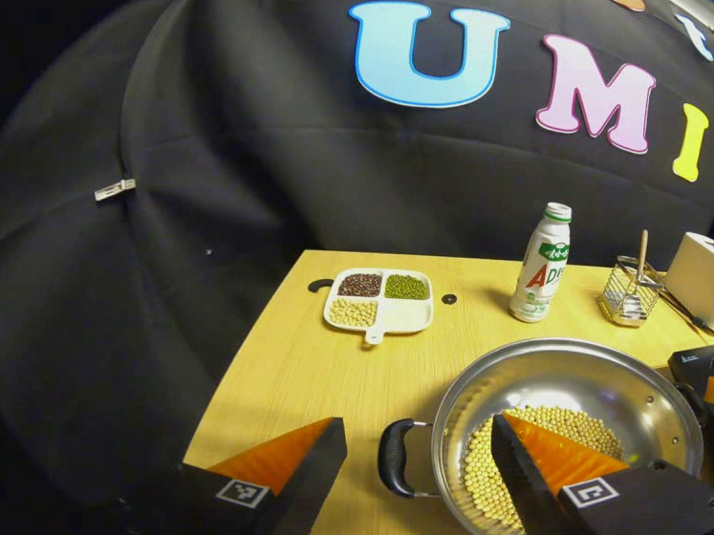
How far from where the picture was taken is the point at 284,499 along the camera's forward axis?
0.072 m

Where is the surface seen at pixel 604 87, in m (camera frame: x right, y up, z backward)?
(0.547, 0.515, -0.421)

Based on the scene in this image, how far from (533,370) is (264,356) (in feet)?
1.068

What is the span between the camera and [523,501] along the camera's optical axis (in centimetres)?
6.7

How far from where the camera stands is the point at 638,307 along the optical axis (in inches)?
13.92

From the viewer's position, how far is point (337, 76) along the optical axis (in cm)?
49.8

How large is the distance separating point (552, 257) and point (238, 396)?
0.454 m

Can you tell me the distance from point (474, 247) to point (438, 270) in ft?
0.547

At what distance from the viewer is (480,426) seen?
0.252m

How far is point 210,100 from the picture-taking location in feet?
1.649

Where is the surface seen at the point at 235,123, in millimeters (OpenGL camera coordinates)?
(-265, 331, -533)

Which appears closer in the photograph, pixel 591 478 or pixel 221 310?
pixel 591 478

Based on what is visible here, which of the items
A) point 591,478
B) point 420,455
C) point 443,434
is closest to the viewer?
point 591,478

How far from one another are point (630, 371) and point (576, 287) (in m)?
0.336

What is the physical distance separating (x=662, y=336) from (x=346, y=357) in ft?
1.821

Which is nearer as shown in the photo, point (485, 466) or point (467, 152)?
point (485, 466)

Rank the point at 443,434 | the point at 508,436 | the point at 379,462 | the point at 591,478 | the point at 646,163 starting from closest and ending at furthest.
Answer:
1. the point at 591,478
2. the point at 508,436
3. the point at 379,462
4. the point at 443,434
5. the point at 646,163

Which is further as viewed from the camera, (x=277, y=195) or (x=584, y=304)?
(x=277, y=195)

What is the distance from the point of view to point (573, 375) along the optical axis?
10.18 inches

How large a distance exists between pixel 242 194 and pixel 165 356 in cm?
45.1

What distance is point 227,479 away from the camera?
0.076 metres

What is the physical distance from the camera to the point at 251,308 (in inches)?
29.46

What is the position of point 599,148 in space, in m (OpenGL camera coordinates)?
(0.572, 0.352, -0.522)
